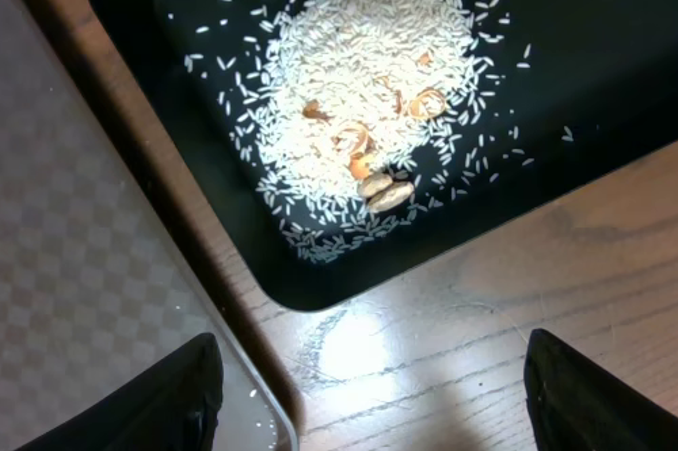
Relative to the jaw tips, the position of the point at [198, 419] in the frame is lower.
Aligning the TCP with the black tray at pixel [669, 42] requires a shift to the right.
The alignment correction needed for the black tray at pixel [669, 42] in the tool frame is 15.1 centimeters right and 5.7 centimeters up.
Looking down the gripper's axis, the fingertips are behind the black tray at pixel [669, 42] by 16.2 centimeters.
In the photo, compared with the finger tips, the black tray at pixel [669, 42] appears higher.
